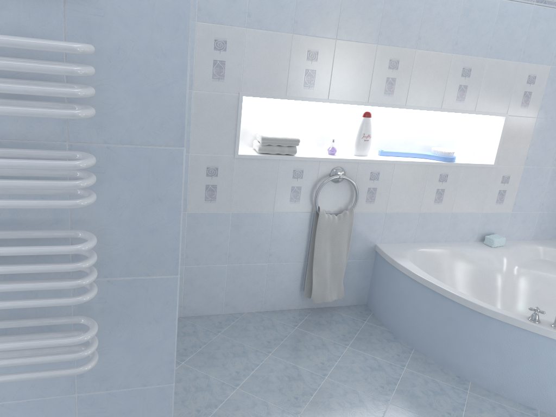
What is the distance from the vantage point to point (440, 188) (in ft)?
10.4

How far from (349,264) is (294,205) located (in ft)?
1.94

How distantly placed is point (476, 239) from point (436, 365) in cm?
108

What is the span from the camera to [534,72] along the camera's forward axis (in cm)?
308

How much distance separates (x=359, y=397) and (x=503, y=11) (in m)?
2.36

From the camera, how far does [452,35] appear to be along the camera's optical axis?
2.82 metres

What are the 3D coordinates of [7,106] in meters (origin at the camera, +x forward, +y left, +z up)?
(0.88, 0.49, 0.19)

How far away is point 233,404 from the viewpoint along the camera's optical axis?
2.23m

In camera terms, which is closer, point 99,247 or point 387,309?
point 99,247

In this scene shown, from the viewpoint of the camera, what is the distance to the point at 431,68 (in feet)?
9.35

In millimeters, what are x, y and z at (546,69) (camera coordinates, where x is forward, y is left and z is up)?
(3098, -1727, 896)

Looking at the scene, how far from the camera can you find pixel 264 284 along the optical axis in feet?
9.82

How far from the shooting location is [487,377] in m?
2.53

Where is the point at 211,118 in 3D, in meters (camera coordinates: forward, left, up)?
(2.56, 0.35, 0.48)

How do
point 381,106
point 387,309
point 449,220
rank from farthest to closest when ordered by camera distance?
point 449,220
point 387,309
point 381,106

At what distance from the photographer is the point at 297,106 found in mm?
2881

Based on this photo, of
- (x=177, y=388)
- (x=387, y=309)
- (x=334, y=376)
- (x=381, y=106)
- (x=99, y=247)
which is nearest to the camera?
(x=99, y=247)

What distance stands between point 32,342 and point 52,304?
10cm

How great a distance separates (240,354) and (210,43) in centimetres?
164

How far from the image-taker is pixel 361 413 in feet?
7.44

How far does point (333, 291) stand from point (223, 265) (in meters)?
0.73

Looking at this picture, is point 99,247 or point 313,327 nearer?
point 99,247

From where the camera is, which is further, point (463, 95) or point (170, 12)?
point (463, 95)
